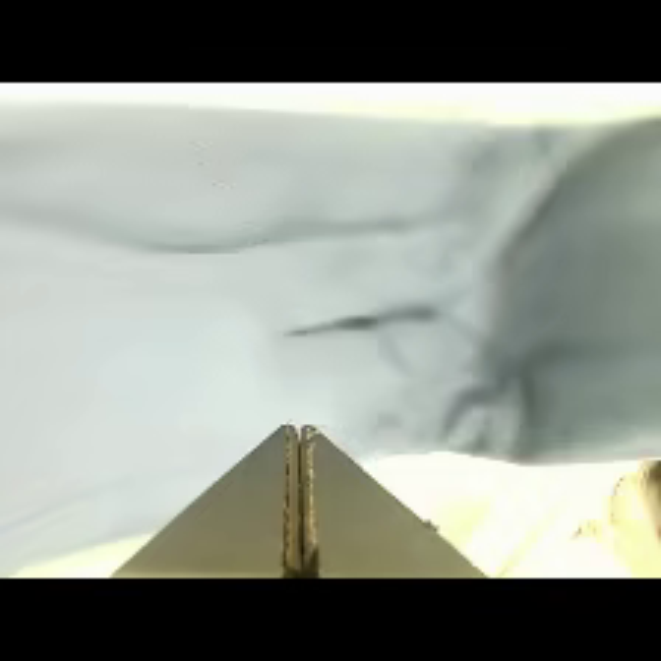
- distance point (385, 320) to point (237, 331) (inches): 3.3
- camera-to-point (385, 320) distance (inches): 14.1
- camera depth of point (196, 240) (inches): 11.3
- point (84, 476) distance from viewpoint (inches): 11.5
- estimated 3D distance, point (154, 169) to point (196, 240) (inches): 1.3
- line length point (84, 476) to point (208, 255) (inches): 4.1
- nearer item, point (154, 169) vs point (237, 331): point (154, 169)
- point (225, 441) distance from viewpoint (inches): 12.8
